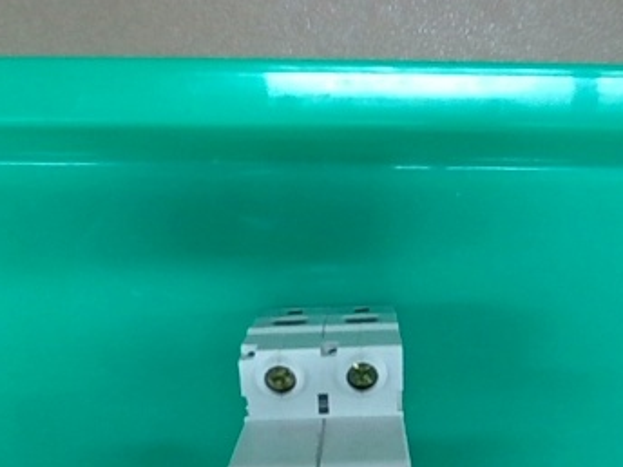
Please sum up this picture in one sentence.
A white two-pole circuit breaker with two round screw terminals lies in a shiny green tray, with a speckled grey-brown surface visible along the top.
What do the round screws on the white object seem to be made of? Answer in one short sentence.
They seem to be made of metal.
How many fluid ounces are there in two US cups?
16 fluid ounces
Please report the distance between the lens and the spot at x=100, y=114. (Unit: cm)
15.2cm
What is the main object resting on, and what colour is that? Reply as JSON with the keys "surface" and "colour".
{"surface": "tray", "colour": "green"}
Work out how far the green tray at pixel x=24, y=304 is from the camera's viewpoint. (Unit: cm)
19.8cm
